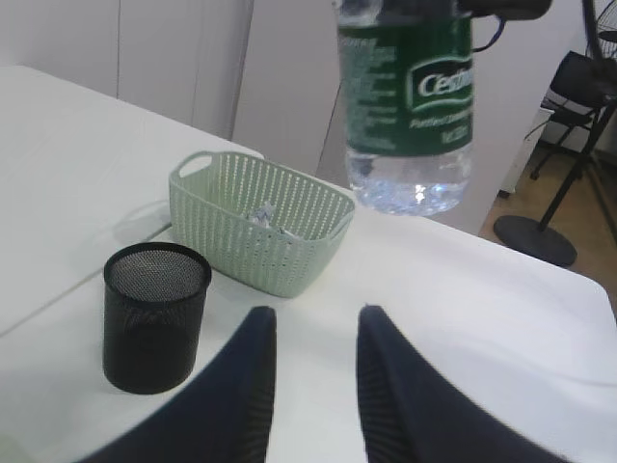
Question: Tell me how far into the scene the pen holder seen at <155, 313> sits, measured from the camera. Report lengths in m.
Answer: The camera is 0.374 m from the pen holder seen at <155, 313>.

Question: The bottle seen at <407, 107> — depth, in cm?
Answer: About 20.0 cm from the camera.

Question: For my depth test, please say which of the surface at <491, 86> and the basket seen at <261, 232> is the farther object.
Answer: That's the surface at <491, 86>.

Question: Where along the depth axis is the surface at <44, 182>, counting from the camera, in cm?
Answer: I'd say 67.5 cm.

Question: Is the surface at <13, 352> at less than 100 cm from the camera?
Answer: yep

